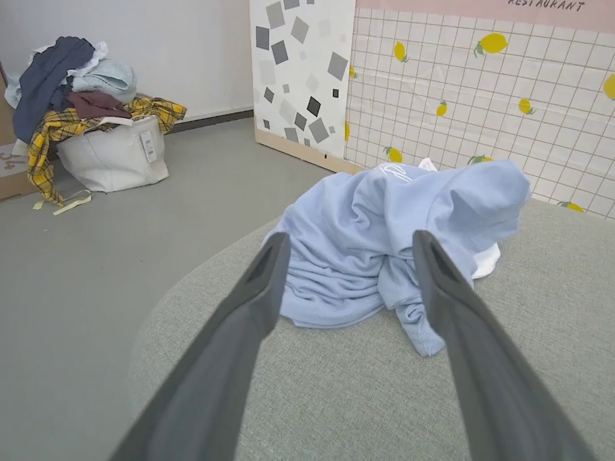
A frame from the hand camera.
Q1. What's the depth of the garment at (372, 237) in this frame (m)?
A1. 0.270 m.

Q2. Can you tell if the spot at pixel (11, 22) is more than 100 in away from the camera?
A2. No.

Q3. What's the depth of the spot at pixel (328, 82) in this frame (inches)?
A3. 47.6 in.

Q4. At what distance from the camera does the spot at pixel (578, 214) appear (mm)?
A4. 418 mm.

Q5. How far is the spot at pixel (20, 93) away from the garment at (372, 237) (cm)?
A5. 133.1 cm.

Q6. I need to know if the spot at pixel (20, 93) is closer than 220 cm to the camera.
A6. Yes.

